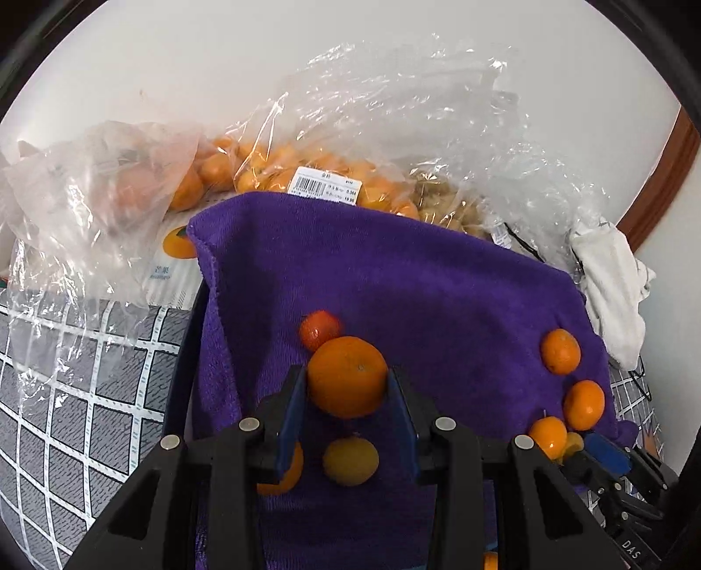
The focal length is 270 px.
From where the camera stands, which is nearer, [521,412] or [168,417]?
[168,417]

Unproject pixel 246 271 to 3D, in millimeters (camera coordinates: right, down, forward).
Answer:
(-59, -20, 151)

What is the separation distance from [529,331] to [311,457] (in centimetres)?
20.5

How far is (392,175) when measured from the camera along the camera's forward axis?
23.2cm

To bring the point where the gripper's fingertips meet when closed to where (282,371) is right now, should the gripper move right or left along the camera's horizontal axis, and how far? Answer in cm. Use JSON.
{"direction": "left", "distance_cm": 3.4}

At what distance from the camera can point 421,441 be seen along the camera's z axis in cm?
7.1

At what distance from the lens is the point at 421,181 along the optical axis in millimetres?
239

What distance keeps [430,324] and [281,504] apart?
0.14 metres

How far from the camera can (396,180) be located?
0.23 metres

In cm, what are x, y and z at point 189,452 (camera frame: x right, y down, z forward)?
(-4.9, 4.6, 6.4)

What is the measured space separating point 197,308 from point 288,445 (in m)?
0.08

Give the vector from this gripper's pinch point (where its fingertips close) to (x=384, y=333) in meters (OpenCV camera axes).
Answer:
(0.024, -0.016, 0.036)

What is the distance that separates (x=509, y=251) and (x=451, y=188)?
0.274ft

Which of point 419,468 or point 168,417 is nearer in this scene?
point 419,468

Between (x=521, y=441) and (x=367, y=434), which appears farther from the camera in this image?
(x=367, y=434)

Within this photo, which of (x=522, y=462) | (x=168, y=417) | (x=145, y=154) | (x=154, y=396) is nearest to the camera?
(x=522, y=462)

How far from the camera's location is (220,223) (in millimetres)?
142

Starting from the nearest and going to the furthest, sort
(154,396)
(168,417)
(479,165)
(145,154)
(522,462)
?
(522,462), (168,417), (154,396), (145,154), (479,165)

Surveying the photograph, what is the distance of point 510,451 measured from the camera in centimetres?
6.1

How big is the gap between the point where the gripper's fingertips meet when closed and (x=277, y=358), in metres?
0.04

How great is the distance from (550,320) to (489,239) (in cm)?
10.8

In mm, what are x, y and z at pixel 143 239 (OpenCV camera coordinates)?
(-135, -43, 138)

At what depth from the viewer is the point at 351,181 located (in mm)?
202

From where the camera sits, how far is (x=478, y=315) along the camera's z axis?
195mm

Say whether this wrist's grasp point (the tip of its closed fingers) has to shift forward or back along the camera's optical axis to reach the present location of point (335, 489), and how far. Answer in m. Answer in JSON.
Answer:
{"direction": "back", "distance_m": 0.022}

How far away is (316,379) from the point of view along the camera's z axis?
0.378 ft

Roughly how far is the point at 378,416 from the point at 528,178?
30.6 centimetres
